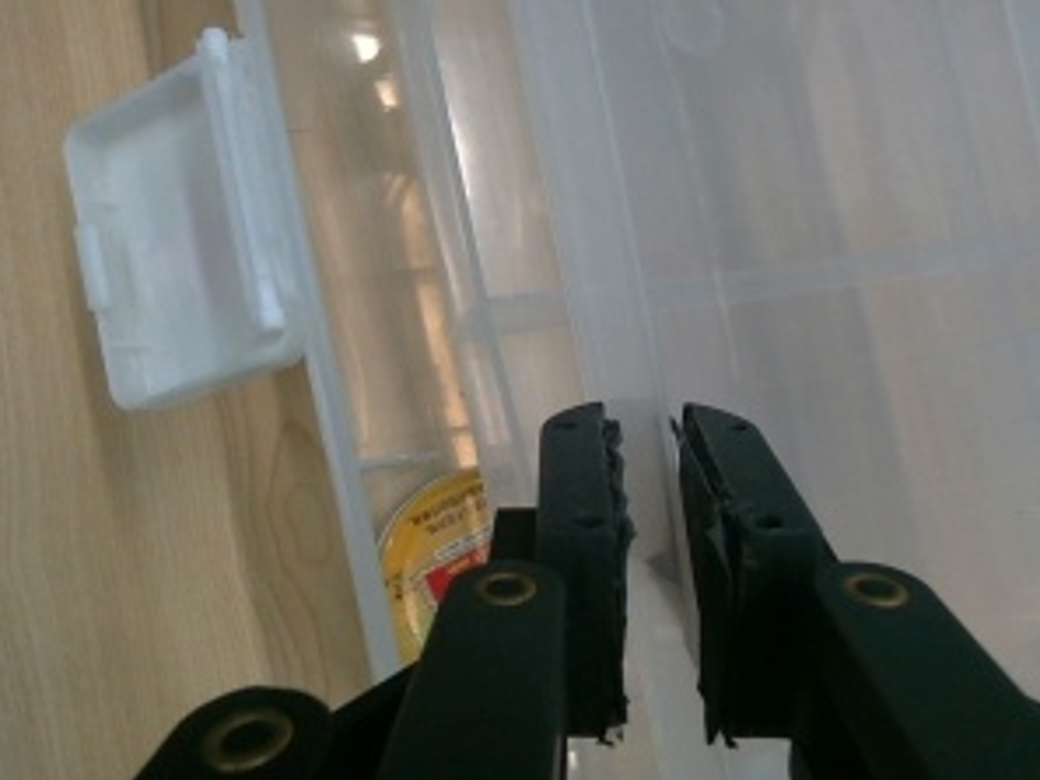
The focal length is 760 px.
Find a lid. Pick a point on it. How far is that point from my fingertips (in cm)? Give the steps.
Where the fingertips would meet: pixel (636, 477), depth ≈ 11.2 cm
Lid: pixel (176, 173), depth ≈ 16.9 cm
Ahead = object depth - fingertip depth = 16.9 - 11.2 = 5.7 cm
Right of the fingertips ≈ -9.8 cm
Down from the fingertips ≈ -6.4 cm
Distance = sqrt(ahead^2 + right^2 + down^2) = sqrt(5.7^2 + (-9.8)^2 + (-6.4)^2) = 13.0 cm
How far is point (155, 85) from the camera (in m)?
0.16
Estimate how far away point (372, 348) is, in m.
0.25
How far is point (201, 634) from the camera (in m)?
0.22
